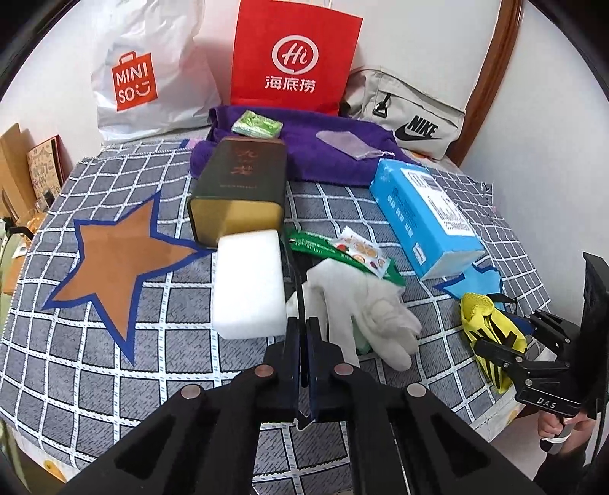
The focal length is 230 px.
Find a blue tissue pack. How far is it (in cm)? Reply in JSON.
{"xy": [436, 236], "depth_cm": 20.4}
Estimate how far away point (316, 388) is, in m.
0.071
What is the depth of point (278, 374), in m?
0.076
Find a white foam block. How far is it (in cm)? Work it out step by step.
Pixel: (248, 299)
Endpoints: (213, 288), (283, 282)
Apparent size = √((283 - 213)² + (288 - 282)²) = 70 px
True size ≈ 5.0 cm
Distance = focal length × true size / apparent size = 230 × 5.0 / 70 = 16.4 cm
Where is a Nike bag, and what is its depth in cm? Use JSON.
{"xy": [423, 124], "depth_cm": 42.3}
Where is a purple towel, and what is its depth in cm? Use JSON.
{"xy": [314, 160], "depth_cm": 27.8}
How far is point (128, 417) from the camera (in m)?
0.107
